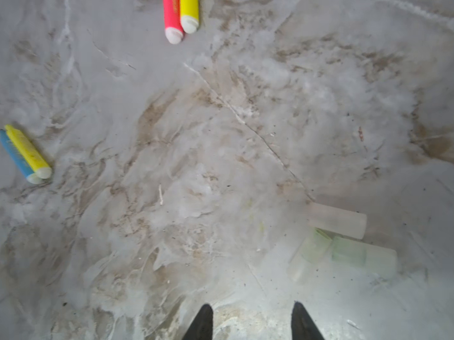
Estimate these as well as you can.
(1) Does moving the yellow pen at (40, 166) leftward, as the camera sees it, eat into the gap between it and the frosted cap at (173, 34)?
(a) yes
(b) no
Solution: b
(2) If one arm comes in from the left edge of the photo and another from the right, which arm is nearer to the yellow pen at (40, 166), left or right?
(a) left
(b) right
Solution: a
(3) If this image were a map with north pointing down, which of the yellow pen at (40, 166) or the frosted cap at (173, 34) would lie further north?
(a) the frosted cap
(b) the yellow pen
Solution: b
